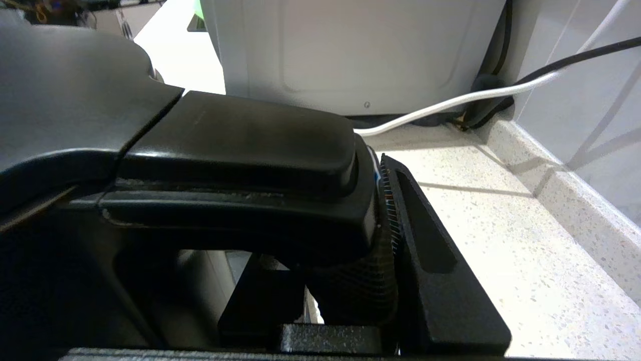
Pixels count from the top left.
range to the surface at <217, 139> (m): 0.065
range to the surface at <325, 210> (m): 0.062
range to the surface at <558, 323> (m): 0.266
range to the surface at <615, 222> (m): 0.300
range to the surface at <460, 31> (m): 0.399
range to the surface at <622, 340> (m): 0.258
